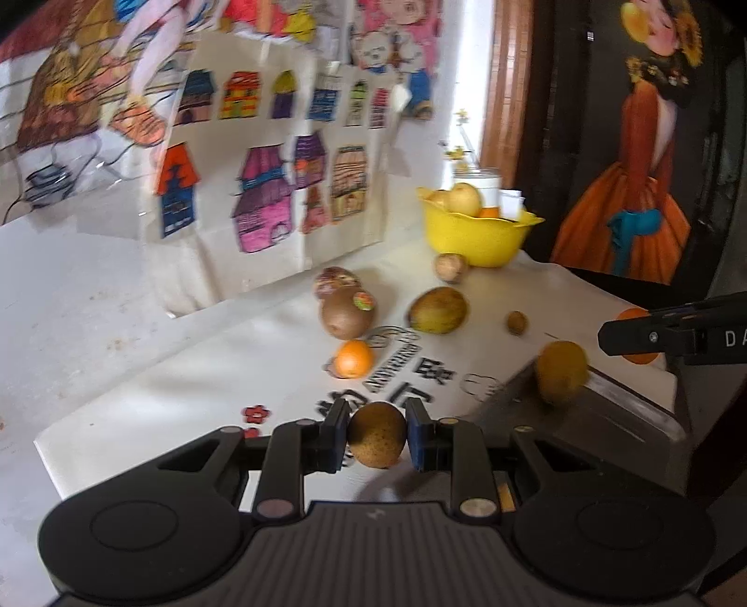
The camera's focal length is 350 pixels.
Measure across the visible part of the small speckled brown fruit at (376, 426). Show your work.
Actual span ~ 2.8 cm
Edge pixels: (375, 469), (378, 401)
Span in the image = sqrt((378 - 375)**2 + (469 - 401)**2) = 68 px
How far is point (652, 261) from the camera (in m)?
0.885
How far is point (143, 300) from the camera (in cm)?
26.3
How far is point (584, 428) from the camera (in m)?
0.273
